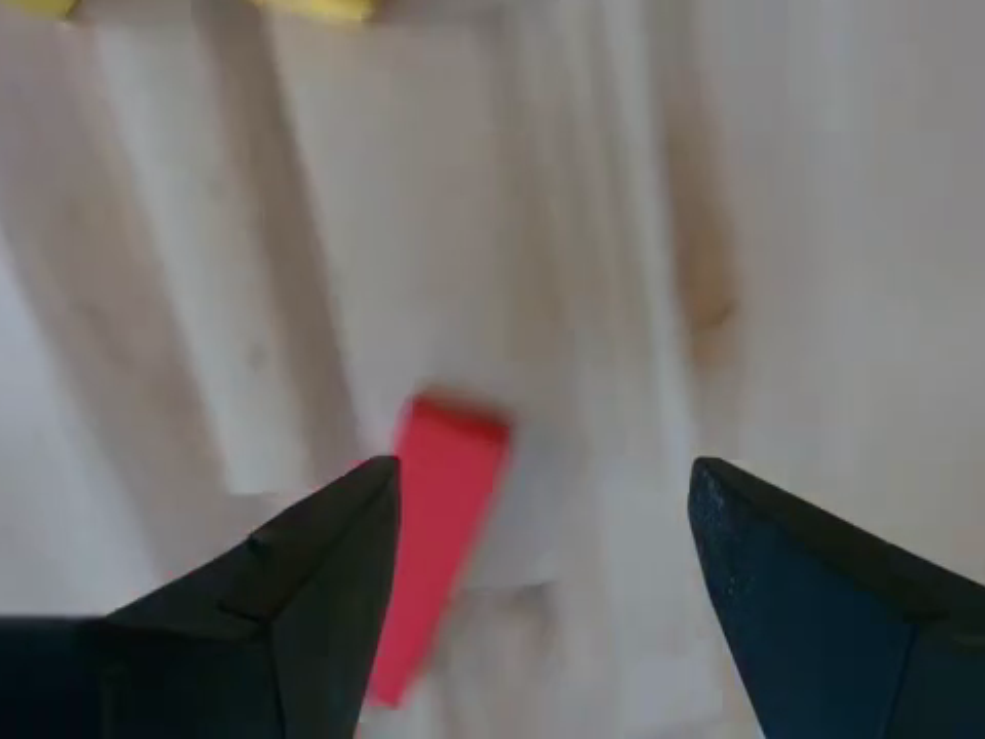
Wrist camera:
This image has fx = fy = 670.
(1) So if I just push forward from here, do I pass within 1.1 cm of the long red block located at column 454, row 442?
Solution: No
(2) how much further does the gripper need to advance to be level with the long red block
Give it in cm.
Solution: About 5.5 cm
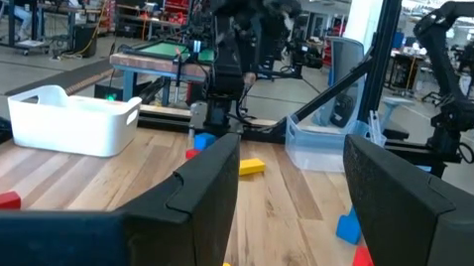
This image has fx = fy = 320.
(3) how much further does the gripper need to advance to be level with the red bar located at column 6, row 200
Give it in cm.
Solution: About 21.6 cm
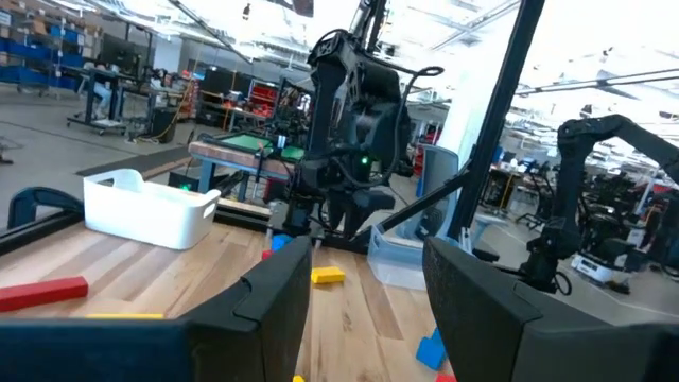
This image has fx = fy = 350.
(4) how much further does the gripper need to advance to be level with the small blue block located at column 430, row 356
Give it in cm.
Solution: About 24.0 cm
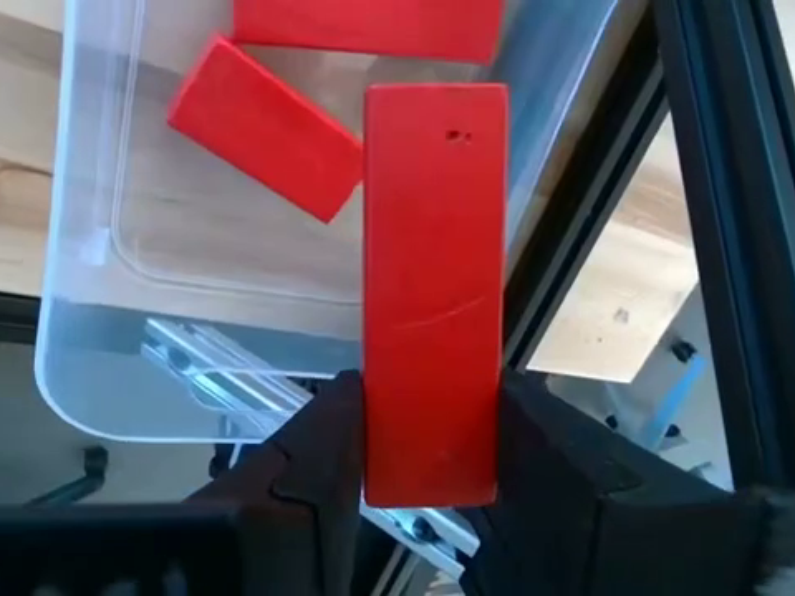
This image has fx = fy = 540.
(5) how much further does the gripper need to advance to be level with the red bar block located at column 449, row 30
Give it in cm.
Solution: About 10.2 cm
